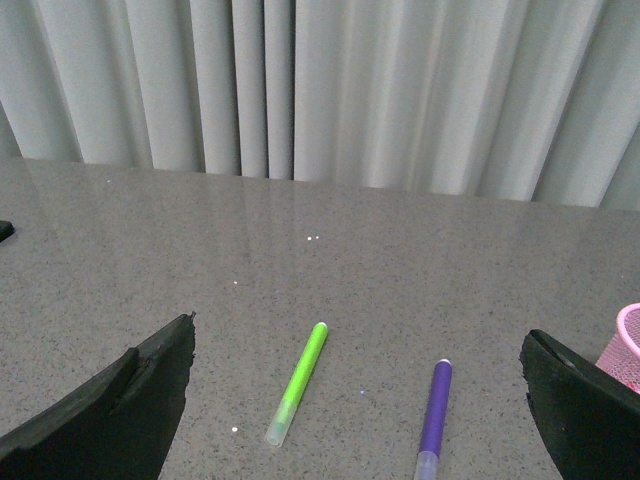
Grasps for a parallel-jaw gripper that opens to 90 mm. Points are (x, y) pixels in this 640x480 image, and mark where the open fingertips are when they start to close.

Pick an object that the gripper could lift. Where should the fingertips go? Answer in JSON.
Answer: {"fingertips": [[285, 370], [321, 380]]}

